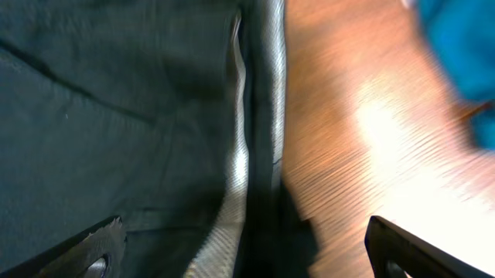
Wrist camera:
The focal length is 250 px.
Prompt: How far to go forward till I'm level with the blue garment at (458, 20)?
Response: 16.3 centimetres

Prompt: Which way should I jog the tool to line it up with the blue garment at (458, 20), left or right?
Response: right

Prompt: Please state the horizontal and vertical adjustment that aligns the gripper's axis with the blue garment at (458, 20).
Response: right by 17.8 centimetres and up by 7.0 centimetres

